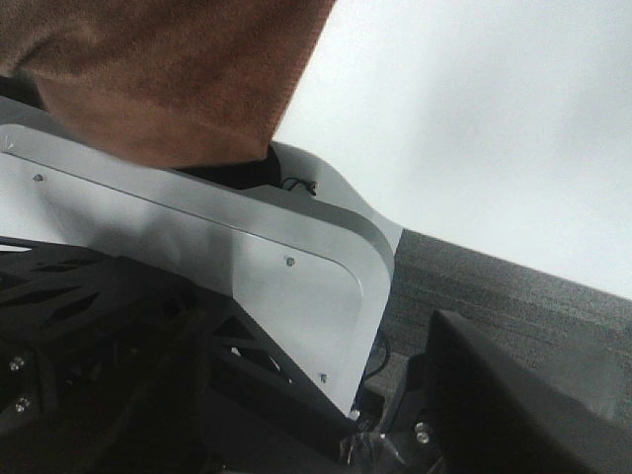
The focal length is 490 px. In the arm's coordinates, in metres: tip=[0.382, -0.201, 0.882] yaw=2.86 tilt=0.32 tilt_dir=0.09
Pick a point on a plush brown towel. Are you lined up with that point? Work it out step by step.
Plush brown towel: pixel (163, 83)
Going straight down, the gripper lands at: (395, 159)
Error right in the image ≈ -0.118 m
Error up in the image ≈ 0.028 m
Image right, in the arm's axes = (cos(yaw), sin(yaw)) = (cos(2.86), sin(2.86)) = (-0.961, 0.278)
Image up, in the arm's axes = (-sin(yaw), cos(yaw)) = (-0.278, -0.961)
Move = error right × image right + error up × image up = -0.118 × (-0.961, 0.278) + 0.028 × (-0.278, -0.961) = (0.106, -0.060) m
Target = tip + move = (0.382, -0.201) + (0.106, -0.060) = (0.488, -0.261) m
Length of the move = √(0.106² + (-0.060)²) = 0.122 m
Lined up (within 0.02 m)? 0.122 ≥ 0.02, so no
